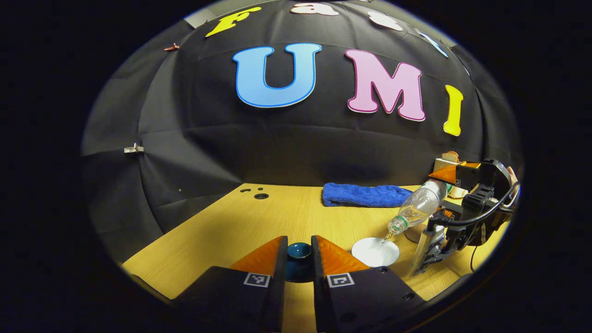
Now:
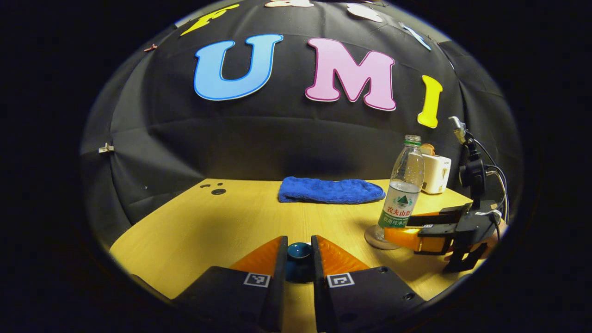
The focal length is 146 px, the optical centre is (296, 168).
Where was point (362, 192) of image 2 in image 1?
[398, 196]
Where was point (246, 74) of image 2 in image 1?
[291, 83]
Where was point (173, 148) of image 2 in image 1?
[210, 152]
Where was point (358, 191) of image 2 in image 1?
[394, 196]
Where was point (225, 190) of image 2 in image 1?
[267, 195]
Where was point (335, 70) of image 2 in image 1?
[372, 83]
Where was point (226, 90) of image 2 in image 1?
[272, 98]
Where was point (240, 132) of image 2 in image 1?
[285, 140]
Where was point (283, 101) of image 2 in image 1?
[327, 111]
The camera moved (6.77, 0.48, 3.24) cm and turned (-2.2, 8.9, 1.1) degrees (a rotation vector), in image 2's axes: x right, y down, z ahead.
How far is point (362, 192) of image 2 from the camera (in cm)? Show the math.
In image 1: (398, 196)
Lens distortion: too large to triangulate
Depth ≈ 40.1 cm
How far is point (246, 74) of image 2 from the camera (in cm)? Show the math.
In image 1: (291, 83)
Lens distortion: too large to triangulate
Depth ≈ 34.0 cm
